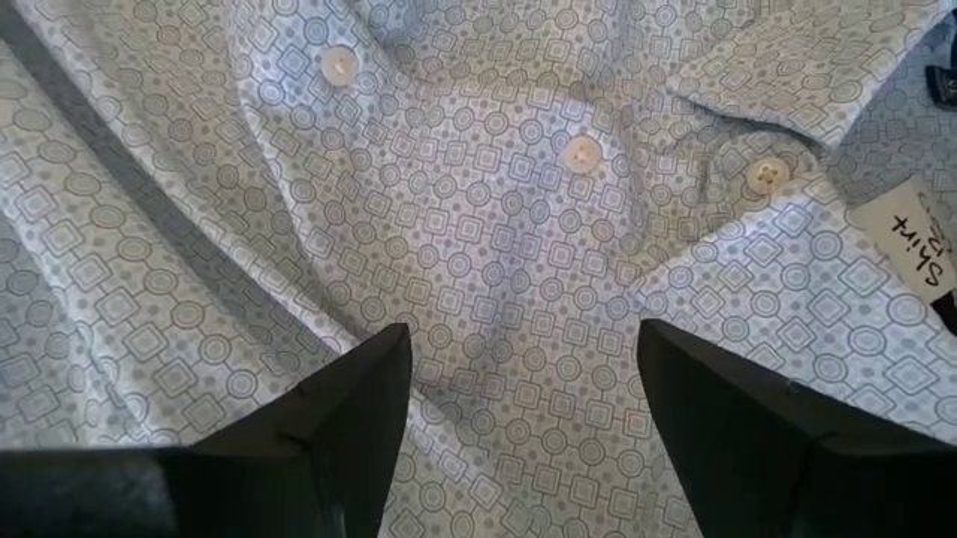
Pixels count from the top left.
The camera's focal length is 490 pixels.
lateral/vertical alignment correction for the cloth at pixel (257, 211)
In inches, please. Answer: left by 3.4, up by 0.7
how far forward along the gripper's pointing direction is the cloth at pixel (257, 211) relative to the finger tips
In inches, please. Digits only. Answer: 2.6
